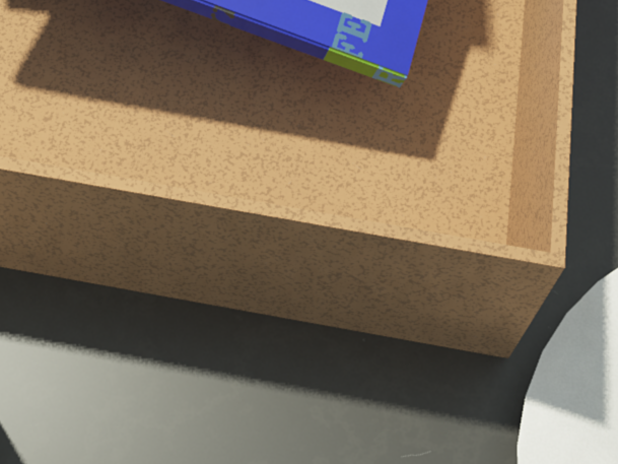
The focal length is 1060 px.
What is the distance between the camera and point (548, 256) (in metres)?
0.35

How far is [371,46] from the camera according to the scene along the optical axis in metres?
0.42

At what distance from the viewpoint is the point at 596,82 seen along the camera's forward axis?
478 millimetres

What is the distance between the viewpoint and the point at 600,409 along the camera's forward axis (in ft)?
1.28

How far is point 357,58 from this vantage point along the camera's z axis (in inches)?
16.49

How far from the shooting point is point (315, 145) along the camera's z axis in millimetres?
447

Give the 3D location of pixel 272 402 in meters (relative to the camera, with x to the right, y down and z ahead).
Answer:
(-0.014, 0.063, 0.393)

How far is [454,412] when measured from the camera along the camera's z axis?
397 millimetres

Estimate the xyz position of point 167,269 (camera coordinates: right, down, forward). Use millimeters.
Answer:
(-52, 14, 390)

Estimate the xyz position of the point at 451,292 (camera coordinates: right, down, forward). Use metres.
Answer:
(0.049, 0.021, 0.371)

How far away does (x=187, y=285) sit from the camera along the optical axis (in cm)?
40.0

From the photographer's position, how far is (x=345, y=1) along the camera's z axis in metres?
0.42
